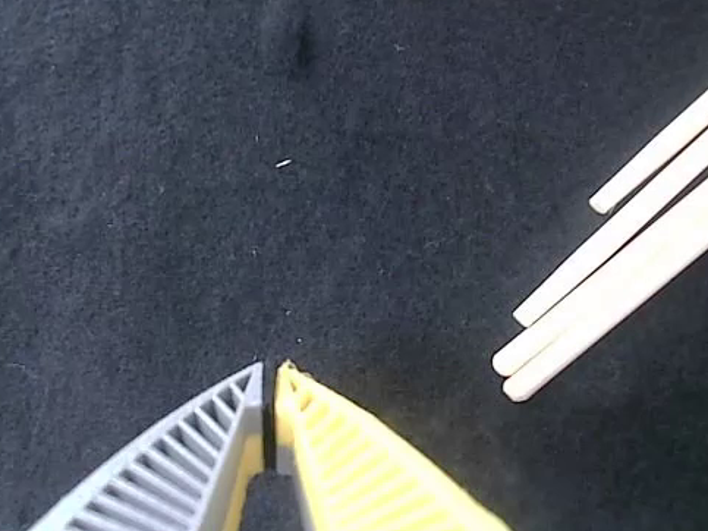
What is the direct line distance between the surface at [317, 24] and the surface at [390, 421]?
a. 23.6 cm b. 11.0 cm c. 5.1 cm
b
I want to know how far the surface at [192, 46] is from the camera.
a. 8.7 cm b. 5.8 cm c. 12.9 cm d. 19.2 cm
d
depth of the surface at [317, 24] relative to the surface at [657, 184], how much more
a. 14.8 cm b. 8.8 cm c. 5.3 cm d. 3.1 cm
d
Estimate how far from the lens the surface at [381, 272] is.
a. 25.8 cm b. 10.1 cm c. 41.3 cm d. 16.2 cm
d
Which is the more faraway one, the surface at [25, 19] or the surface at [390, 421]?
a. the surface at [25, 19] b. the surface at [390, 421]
a
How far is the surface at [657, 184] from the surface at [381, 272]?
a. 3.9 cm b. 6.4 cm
b
